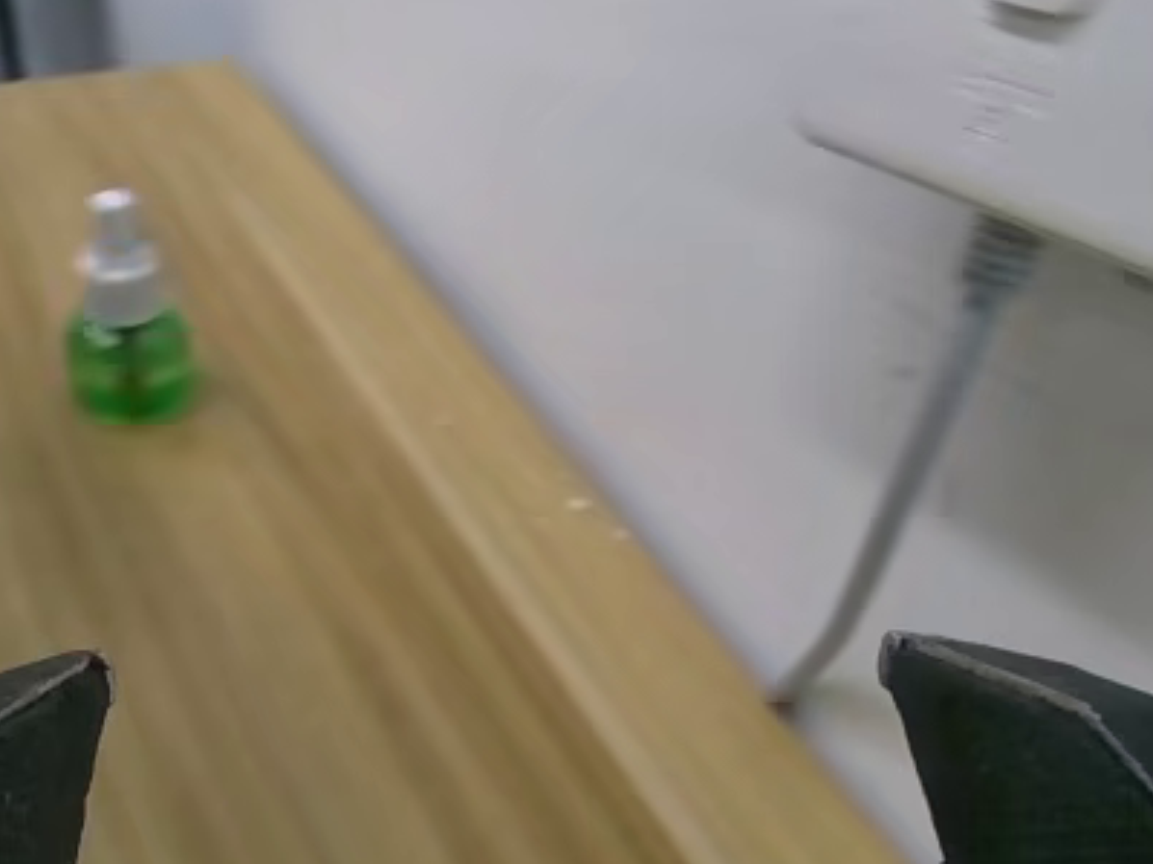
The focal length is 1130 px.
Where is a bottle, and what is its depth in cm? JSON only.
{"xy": [128, 339], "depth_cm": 37.6}
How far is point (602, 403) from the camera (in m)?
0.375
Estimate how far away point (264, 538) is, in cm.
35.7
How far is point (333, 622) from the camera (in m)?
0.335
